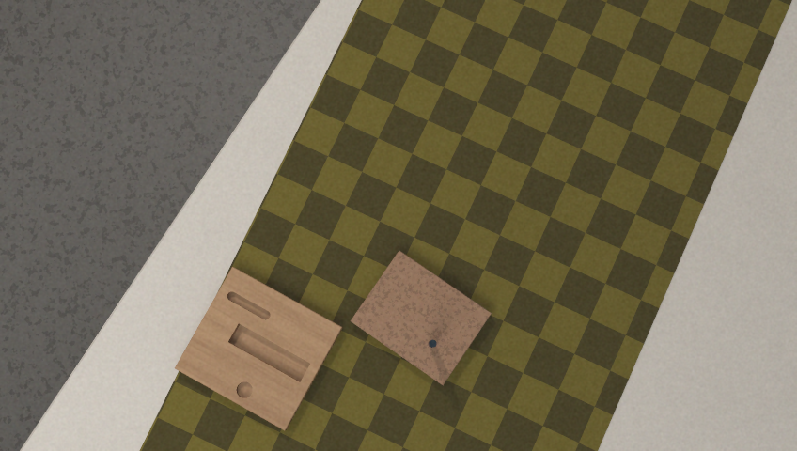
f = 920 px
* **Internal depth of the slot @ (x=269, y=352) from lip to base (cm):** 0.8
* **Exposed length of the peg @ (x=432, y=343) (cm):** 4.4
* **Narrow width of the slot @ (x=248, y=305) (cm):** 0.7
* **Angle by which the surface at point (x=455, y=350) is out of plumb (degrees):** 90
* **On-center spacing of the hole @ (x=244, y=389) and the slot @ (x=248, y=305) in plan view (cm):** 6.4
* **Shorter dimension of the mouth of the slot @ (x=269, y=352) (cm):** 1.6
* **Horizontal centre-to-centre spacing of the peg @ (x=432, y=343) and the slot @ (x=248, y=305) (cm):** 14.4
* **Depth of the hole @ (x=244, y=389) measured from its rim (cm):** 0.4
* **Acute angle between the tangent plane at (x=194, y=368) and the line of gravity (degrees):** 90
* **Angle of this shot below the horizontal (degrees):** 82
